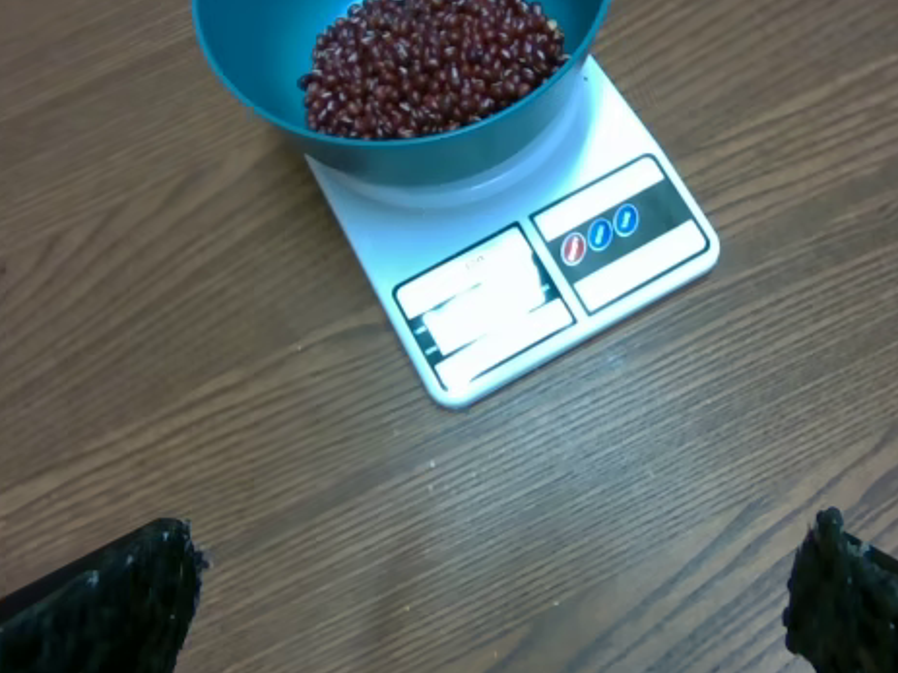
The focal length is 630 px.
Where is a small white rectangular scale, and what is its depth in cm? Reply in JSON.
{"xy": [516, 255], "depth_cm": 29.3}
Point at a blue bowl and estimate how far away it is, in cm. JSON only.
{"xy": [262, 20], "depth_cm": 28.1}
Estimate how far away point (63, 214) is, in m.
0.341
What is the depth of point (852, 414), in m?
0.280
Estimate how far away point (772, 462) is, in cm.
27.7
